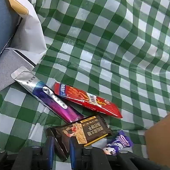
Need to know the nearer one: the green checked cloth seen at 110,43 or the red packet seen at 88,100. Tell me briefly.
The red packet sits closer.
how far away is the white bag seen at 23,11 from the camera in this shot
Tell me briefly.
About 25.8 cm from the camera.
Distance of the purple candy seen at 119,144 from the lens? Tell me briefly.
Its depth is about 26.0 cm.
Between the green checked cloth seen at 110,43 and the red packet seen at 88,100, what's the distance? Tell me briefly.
Estimated: 22.5 cm.
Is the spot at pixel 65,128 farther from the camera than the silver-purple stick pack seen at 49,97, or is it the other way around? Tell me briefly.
The silver-purple stick pack seen at 49,97 is further.
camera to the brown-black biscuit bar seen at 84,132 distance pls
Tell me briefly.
25.5 cm from the camera.
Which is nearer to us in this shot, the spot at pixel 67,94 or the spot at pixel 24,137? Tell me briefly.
The nearer one is the spot at pixel 24,137.
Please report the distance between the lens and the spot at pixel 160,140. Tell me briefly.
Estimated at 28.4 cm.
